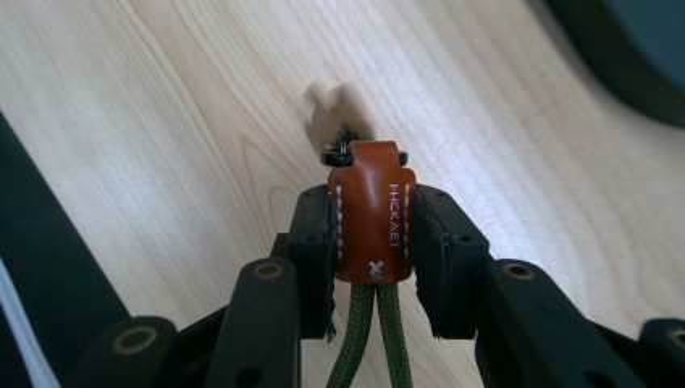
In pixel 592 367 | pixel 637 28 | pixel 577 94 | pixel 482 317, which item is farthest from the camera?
pixel 577 94

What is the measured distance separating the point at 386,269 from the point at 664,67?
14.9 centimetres

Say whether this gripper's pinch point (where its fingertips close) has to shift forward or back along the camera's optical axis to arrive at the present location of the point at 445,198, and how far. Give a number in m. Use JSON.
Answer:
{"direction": "back", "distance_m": 0.018}

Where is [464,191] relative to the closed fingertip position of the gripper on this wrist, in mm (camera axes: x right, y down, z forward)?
(52, -8, 62)

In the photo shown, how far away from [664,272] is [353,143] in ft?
0.591

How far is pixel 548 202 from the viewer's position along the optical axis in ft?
0.569

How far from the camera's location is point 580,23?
0.162 meters

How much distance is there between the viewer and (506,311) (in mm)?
61

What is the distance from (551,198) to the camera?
0.568 ft

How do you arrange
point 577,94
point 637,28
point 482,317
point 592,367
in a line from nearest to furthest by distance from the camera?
point 592,367
point 482,317
point 637,28
point 577,94

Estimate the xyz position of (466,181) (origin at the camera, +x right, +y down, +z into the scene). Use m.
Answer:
(0.062, -0.006, 0.175)

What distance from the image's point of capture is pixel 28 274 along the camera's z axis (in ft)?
0.600

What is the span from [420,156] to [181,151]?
12.2cm

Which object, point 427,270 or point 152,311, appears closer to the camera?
point 427,270

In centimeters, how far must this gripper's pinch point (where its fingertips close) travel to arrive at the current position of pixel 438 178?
7.5

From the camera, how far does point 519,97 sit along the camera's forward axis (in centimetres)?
17.3

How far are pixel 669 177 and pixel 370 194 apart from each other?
171 mm

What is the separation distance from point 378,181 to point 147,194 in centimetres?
14.0

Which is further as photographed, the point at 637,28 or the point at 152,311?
the point at 152,311

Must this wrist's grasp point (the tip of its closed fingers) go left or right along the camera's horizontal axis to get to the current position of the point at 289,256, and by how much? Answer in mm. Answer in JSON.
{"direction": "left", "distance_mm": 20}

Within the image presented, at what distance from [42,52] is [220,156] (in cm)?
10.9

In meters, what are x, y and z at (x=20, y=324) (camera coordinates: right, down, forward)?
(-0.169, 0.069, 0.183)

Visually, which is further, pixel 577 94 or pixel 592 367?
pixel 577 94

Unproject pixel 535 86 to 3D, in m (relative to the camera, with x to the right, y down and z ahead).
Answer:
(0.096, -0.053, 0.173)

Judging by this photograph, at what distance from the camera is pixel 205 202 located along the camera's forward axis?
17.9 centimetres

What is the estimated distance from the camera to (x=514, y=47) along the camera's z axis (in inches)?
6.82

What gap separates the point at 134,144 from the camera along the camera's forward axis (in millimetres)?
180
